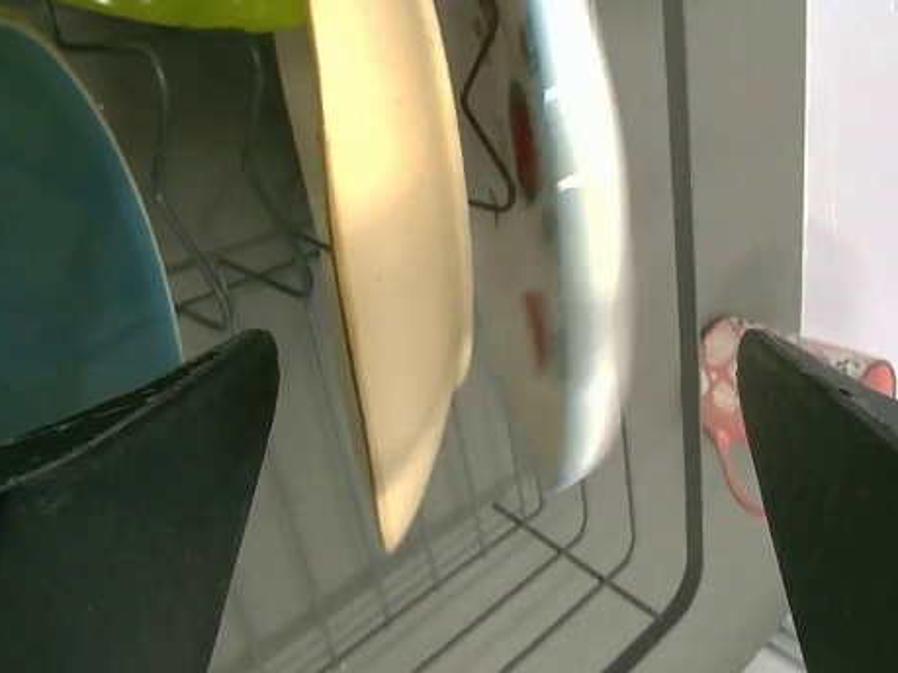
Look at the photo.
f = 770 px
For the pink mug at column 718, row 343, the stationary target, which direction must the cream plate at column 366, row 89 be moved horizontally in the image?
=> right
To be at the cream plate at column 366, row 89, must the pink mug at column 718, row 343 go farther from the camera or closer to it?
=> closer
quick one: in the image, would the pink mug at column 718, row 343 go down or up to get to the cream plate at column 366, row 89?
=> up
